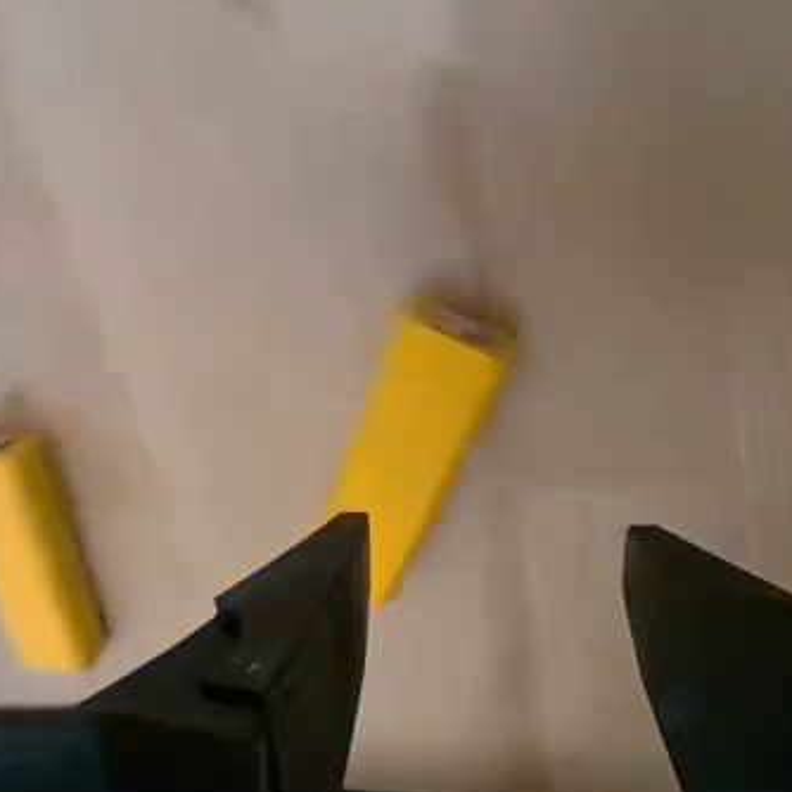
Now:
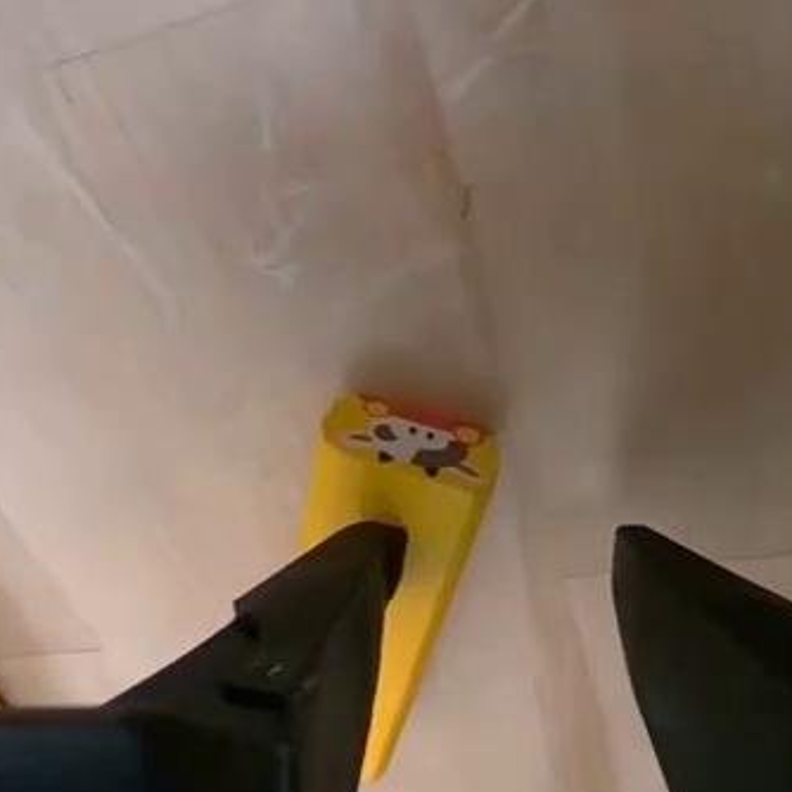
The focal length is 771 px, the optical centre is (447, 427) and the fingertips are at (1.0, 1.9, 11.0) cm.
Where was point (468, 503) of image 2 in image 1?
[486, 383]
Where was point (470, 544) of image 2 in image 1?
[481, 419]
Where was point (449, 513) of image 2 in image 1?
[473, 385]
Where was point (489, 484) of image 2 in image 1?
[503, 371]
